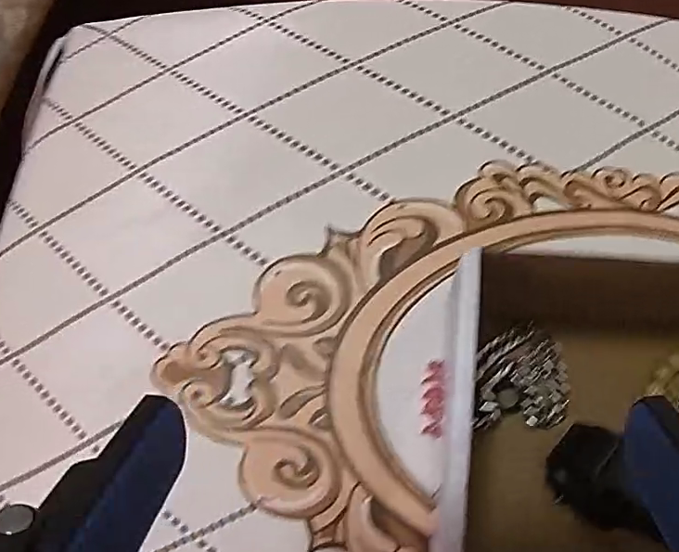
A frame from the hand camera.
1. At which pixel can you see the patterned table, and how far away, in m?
column 304, row 128, 0.279 meters
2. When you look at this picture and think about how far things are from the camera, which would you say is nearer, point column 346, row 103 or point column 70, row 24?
point column 346, row 103
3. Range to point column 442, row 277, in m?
0.246 meters
